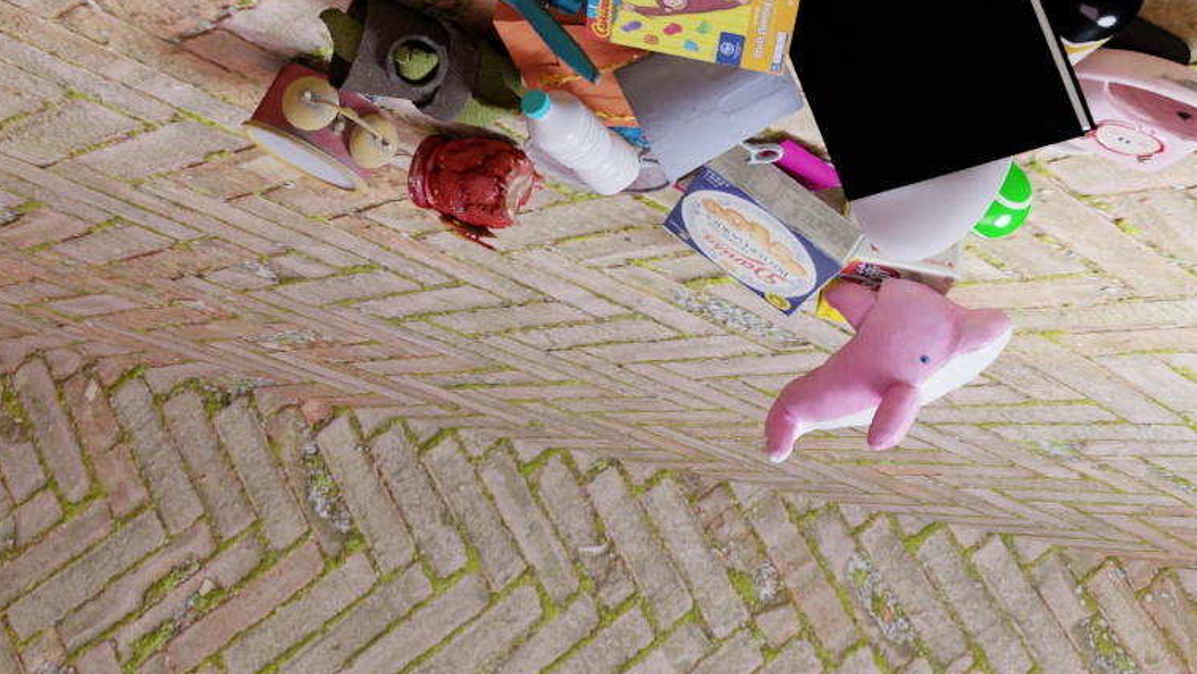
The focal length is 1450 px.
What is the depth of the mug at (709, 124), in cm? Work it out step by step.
Opposite edges: (650, 153), (790, 74)
True size ≈ 10.9 cm
Size in the image = sqrt((790 - 650)^2 + (153 - 74)^2) = 161 px
Distance = focal length * true size / size in the image = 1450 * 10.9 / 161 = 98.2 cm
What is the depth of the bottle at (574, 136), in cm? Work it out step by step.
Opposite edges: (522, 108), (640, 167)
True size ≈ 9.5 cm
Size in the image = sqrt((640 - 522)^2 + (167 - 108)^2) = 132 px
Distance = focal length * true size / size in the image = 1450 * 9.5 / 132 = 104.4 cm
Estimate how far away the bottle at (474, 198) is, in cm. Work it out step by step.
Opposite edges: (420, 142), (518, 211)
True size ≈ 10.9 cm
Size in the image = sqrt((518 - 420)^2 + (211 - 142)^2) = 120 px
Distance = focal length * true size / size in the image = 1450 * 10.9 / 120 = 131.7 cm
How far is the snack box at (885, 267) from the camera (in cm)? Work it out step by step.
Opposite edges: (825, 282), (955, 282)
True size ≈ 12.2 cm
Size in the image = 955 - 825 = 130 px
Distance = focal length * true size / size in the image = 1450 * 12.2 / 130 = 136.1 cm
